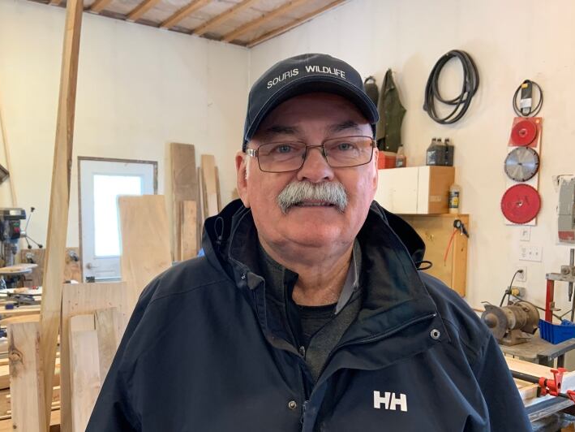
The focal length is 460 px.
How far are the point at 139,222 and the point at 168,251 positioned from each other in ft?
0.69

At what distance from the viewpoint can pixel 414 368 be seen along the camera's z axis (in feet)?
3.15

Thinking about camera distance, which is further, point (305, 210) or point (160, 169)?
point (160, 169)

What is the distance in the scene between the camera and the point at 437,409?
0.93 metres

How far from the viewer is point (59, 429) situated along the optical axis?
1876mm

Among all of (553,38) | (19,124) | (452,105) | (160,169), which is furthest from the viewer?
(160,169)

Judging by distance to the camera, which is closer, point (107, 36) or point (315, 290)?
point (315, 290)

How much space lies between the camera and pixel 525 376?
1990 mm

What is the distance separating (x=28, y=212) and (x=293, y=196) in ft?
14.9

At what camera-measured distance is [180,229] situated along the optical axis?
18.1 ft

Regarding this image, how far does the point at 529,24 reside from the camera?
331 centimetres

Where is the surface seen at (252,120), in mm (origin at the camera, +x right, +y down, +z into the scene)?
(-79, -216, 1035)

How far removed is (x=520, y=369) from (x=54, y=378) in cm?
208

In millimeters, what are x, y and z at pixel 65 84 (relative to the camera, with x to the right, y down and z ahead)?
(-887, -526, 1801)

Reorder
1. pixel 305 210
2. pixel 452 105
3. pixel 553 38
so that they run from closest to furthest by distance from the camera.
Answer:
pixel 305 210 → pixel 553 38 → pixel 452 105

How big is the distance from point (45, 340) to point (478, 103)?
338 centimetres

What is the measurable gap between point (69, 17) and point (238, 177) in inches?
49.2

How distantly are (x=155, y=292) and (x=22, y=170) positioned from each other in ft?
14.3

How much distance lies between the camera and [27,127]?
4.67 meters

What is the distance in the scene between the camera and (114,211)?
17.1 ft

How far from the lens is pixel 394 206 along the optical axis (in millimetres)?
3973

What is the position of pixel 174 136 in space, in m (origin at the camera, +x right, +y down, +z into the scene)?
(-1.40, -0.98, 5.62)
